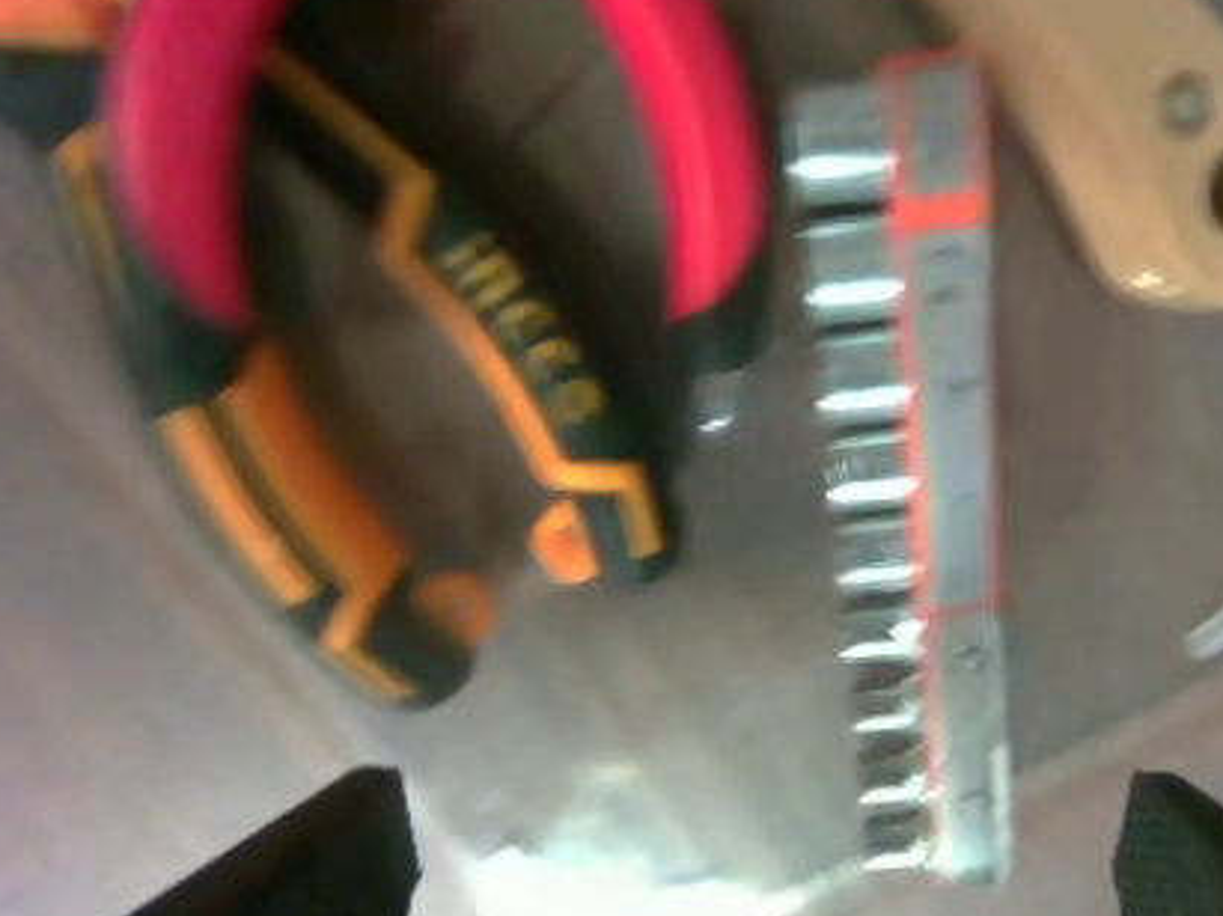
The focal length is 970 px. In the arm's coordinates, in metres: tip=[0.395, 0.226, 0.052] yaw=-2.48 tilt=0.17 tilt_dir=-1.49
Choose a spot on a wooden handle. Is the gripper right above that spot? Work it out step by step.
Wooden handle: pixel (1182, 150)
Where the gripper would land: (718, 575)
Error right in the image ~ 0.055 m
Error up in the image ~ 0.065 m
Image right, in the arm's axes = (cos(yaw), sin(yaw)) = (cos(-2.48), sin(-2.48)) = (-0.789, -0.614)
Image up, in the arm's axes = (-sin(yaw), cos(yaw)) = (0.614, -0.789)
Move = error right * image right + error up * image up = 0.055 * (-0.789, -0.614) + 0.065 * (0.614, -0.789) = (-0.003, -0.085) m
New position = tip + move = (0.395, 0.226) + (-0.003, -0.085) = (0.392, 0.141) m
Distance to move = sqrt((-0.003)**2 + (-0.085)**2) = 0.085 m
Lined up (within 0.02 m)? 0.085 >= 0.02, so no
